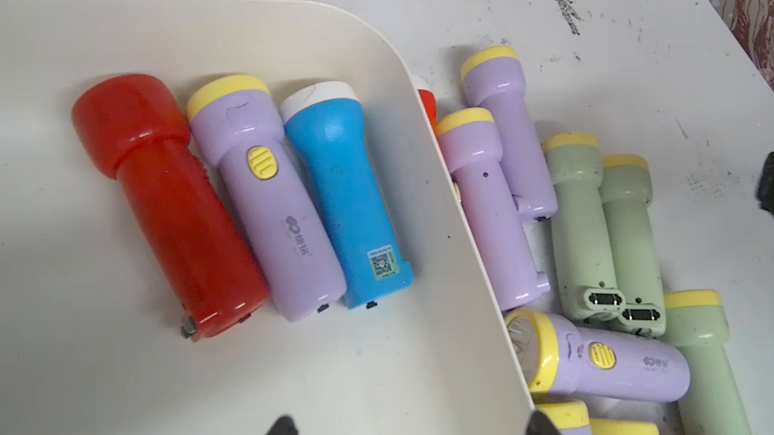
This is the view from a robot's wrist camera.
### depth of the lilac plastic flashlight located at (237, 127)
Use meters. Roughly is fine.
0.22

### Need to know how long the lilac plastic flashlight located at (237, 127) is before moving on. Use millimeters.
120

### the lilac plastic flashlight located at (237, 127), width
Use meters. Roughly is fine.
0.03

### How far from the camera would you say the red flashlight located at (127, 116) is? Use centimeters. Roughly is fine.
21

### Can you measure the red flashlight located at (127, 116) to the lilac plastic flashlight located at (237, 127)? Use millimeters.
48

